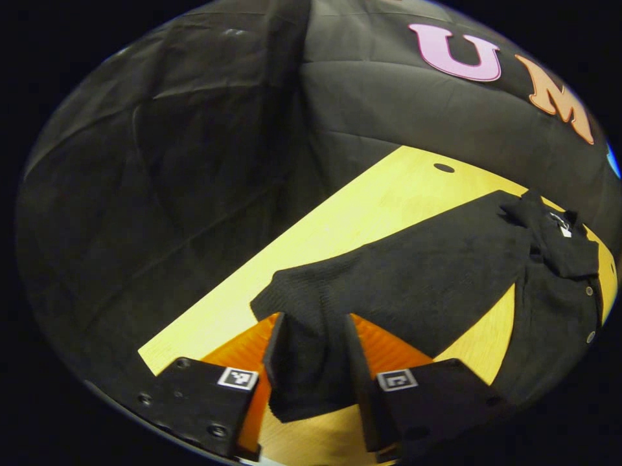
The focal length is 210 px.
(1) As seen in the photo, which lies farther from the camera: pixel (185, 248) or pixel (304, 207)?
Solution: pixel (304, 207)
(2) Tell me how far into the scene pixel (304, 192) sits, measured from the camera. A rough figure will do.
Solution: around 765 millimetres
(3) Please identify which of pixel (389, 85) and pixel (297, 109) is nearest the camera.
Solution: pixel (389, 85)
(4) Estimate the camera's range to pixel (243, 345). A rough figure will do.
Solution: around 89 millimetres
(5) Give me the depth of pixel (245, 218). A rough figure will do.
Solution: around 553 millimetres
